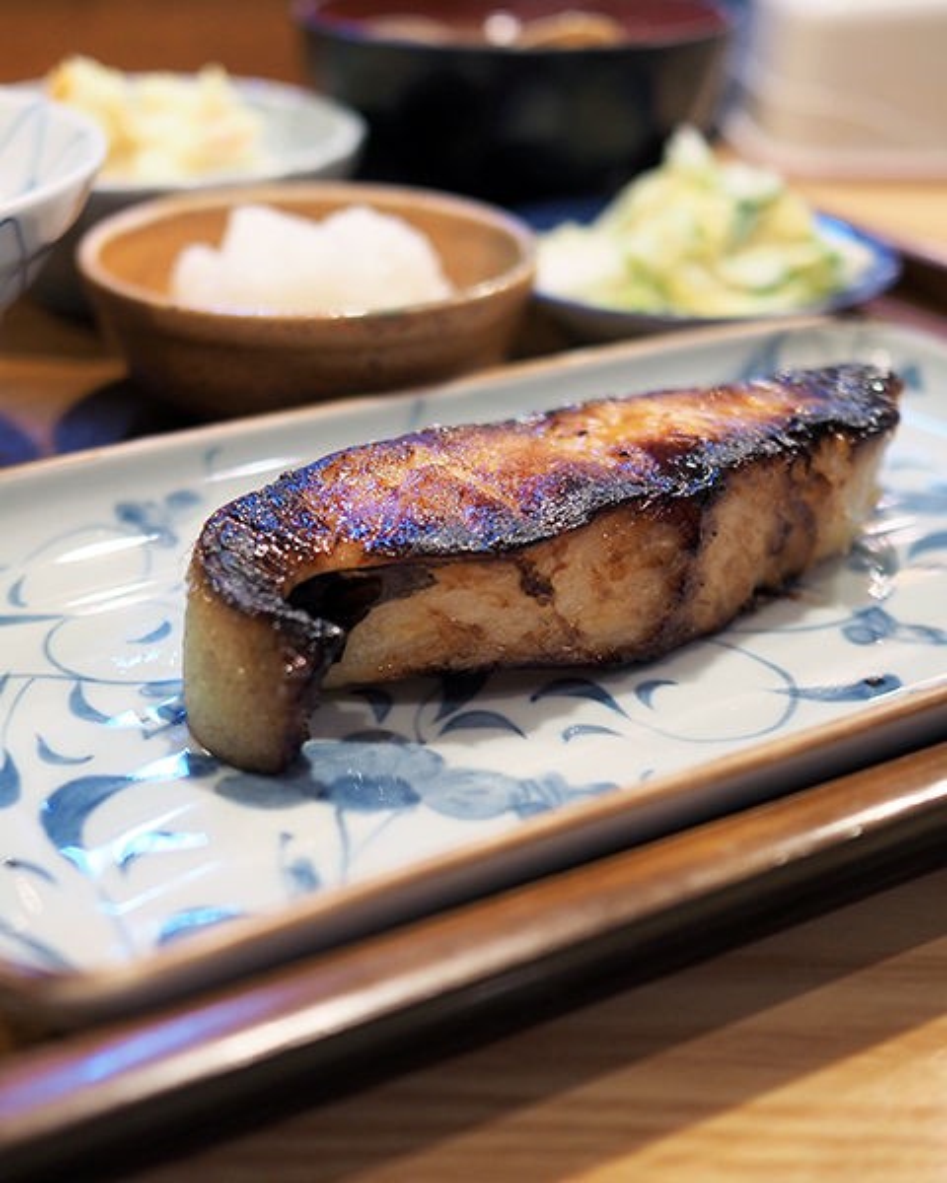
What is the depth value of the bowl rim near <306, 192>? ~47.0 centimetres
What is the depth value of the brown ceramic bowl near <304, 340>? ~40.6 centimetres
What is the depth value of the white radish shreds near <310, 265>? ~43.5 centimetres
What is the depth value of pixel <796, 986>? ~31.1 centimetres
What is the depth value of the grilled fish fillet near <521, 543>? ~33.0 centimetres
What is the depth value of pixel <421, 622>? ~33.2 centimetres
